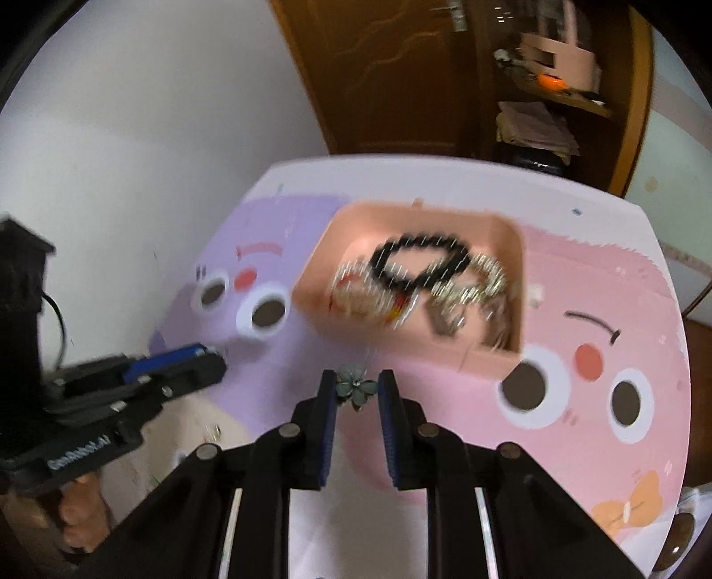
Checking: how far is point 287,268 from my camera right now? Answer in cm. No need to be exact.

29 centimetres

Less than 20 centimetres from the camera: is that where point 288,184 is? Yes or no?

no

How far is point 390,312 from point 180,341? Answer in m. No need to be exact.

0.25 metres

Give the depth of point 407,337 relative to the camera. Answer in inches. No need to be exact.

7 inches

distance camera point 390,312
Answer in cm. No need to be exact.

23 centimetres

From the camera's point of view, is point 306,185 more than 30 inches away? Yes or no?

no

